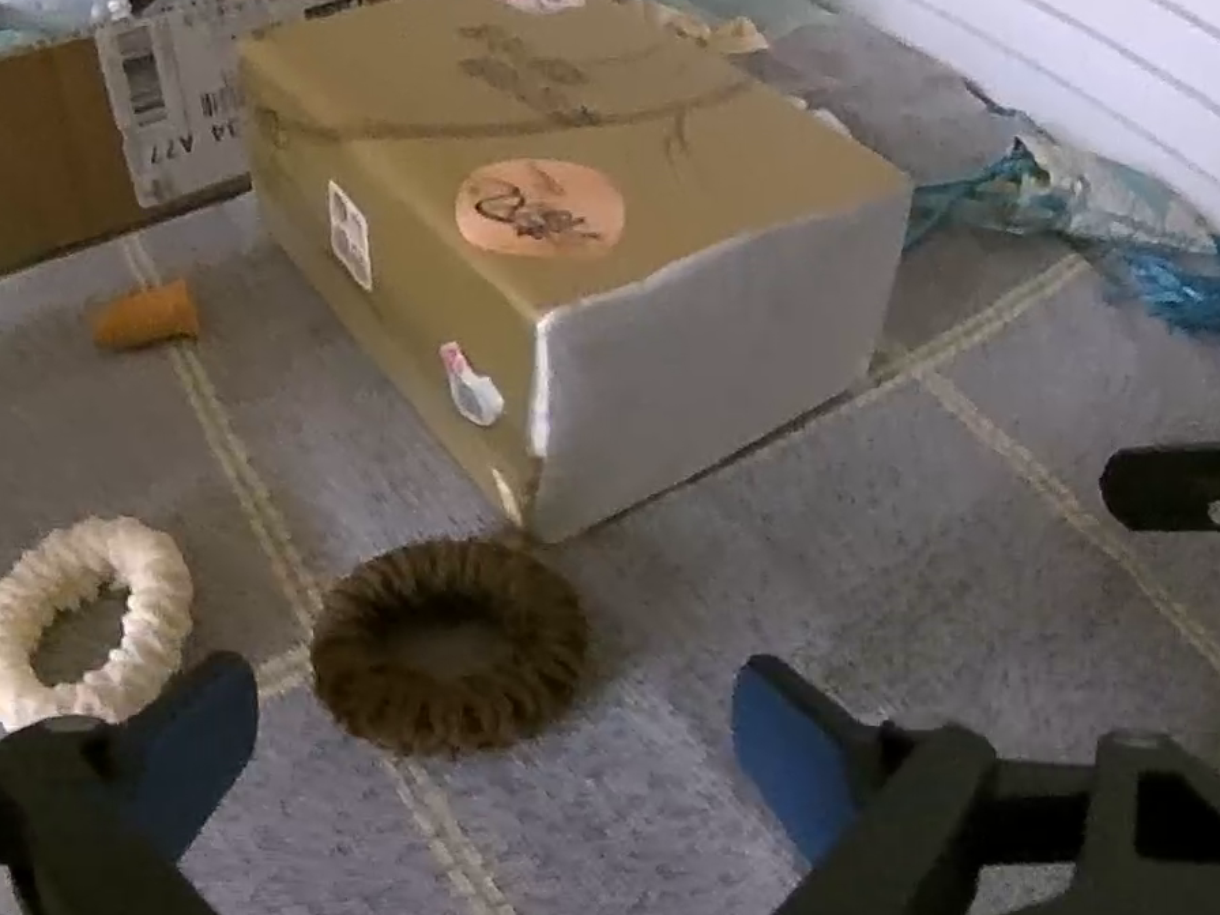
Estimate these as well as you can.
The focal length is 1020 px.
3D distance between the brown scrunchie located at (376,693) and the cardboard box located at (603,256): 81mm
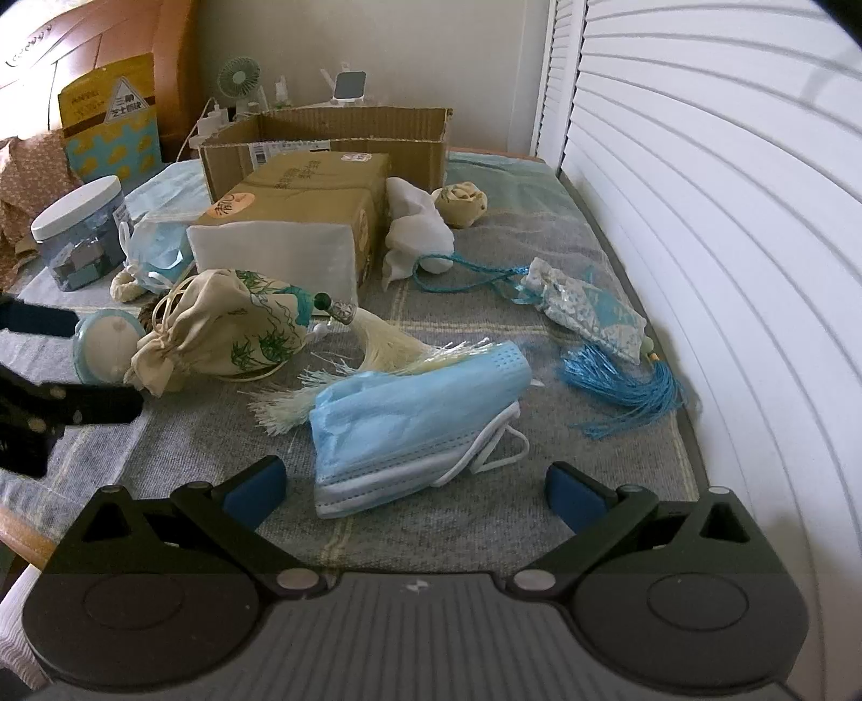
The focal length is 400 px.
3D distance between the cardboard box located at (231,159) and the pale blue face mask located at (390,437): 302mm
